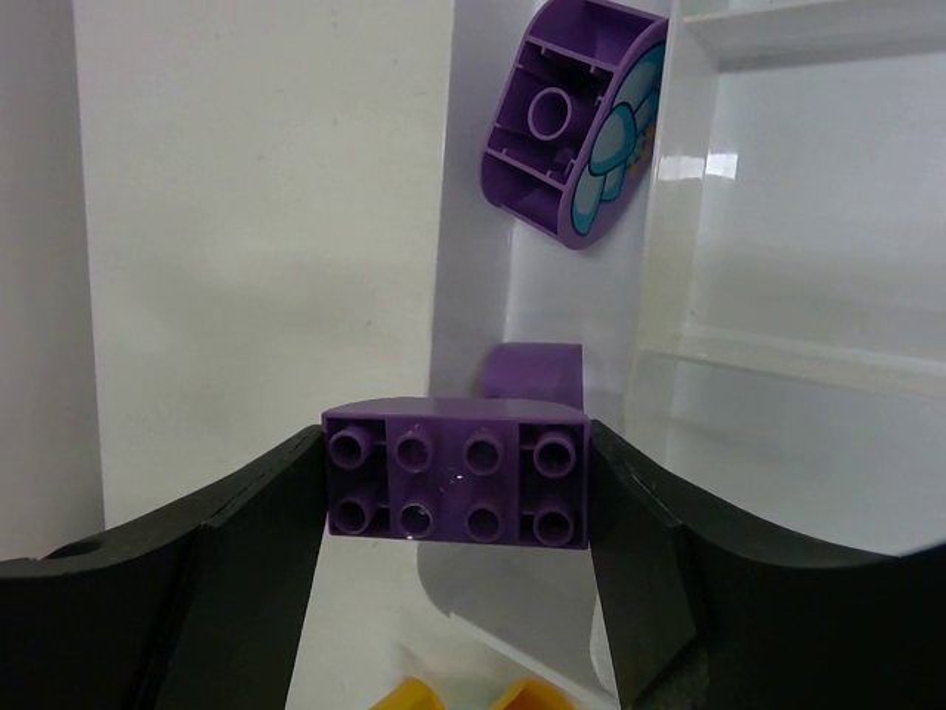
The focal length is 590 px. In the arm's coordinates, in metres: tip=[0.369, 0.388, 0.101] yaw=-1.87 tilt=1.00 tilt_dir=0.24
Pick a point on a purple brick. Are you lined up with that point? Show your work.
Purple brick: at (422, 469)
Going straight down, the gripper lands at: (455, 434)
Error right in the image ~ 0.006 m, ignoring height (the point only appears left of the landing spot because of the viewpoint)
Error up in the image ~ -0.005 m
Image right, in the arm's axes = (cos(yaw), sin(yaw)) = (cos(-1.87), sin(-1.87)) = (-0.295, -0.956)
Image up, in the arm's axes = (-sin(yaw), cos(yaw)) = (0.956, -0.295)
Move = error right * image right + error up * image up = 0.006 * (-0.295, -0.956) + (-0.005) * (0.956, -0.295) = (-0.007, -0.004) m
Goal = tip + move = (0.369, 0.388) + (-0.007, -0.004) = (0.362, 0.384) m
Distance to move = sqrt((-0.007)**2 + (-0.004)**2) = 0.008 m
Lined up (within 0.02 m)? 0.008 < 0.02, so yes
